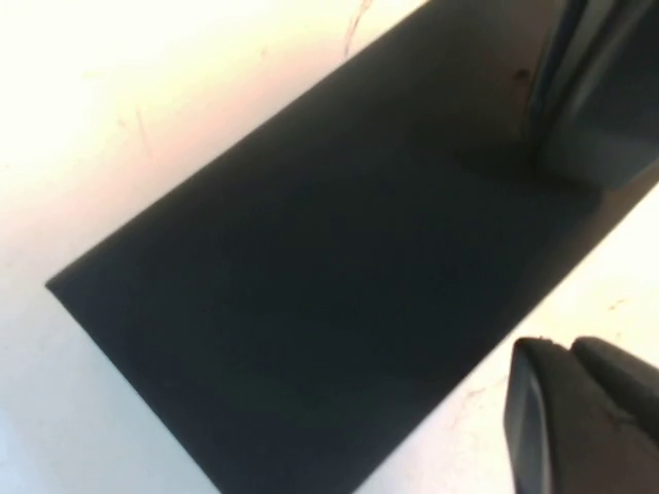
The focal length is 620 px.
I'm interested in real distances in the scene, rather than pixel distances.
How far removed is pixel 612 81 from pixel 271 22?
0.382ft

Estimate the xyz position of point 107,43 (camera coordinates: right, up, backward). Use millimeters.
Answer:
(-61, 60, -177)

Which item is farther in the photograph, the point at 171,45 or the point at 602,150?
the point at 171,45

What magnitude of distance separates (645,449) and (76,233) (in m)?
0.14

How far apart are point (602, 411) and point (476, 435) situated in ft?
0.17

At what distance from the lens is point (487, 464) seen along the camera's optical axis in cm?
13.1

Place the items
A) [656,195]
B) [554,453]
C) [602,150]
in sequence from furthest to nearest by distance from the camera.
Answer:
1. [656,195]
2. [602,150]
3. [554,453]

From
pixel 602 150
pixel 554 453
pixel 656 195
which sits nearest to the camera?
pixel 554 453

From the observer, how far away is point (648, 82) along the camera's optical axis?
9.4cm

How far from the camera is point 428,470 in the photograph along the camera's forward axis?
0.13 metres

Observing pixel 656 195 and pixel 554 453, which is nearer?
pixel 554 453

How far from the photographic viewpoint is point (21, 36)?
7.05 inches

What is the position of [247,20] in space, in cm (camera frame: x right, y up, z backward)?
(-2.3, 6.9, -18.4)

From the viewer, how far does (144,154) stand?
170mm

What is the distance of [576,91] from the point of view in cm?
9.8

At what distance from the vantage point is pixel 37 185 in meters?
0.17

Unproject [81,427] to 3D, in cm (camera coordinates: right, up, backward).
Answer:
(-5.6, -4.0, -14.5)

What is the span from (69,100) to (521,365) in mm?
137

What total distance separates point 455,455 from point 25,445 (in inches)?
3.80

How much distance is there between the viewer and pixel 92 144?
17.0 cm

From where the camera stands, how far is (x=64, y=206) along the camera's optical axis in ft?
0.54

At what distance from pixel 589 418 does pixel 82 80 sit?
0.15 meters
